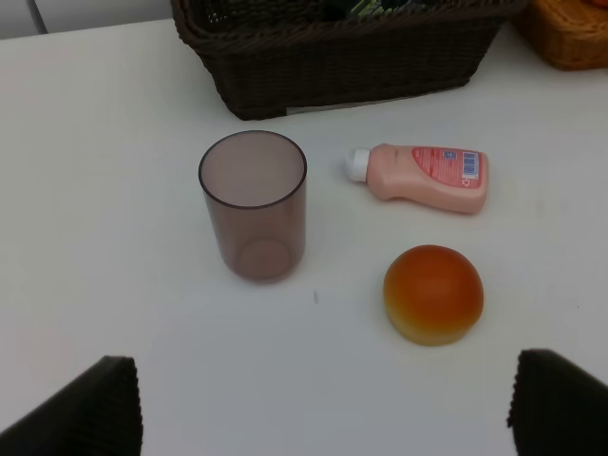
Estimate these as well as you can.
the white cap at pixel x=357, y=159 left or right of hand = Right
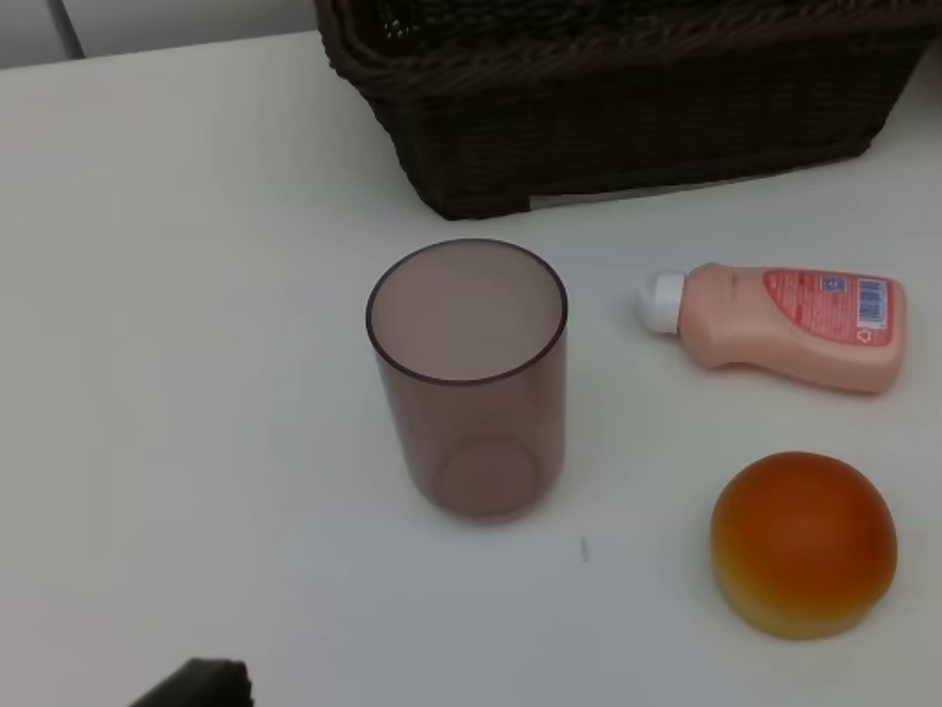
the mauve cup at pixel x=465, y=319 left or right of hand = Left
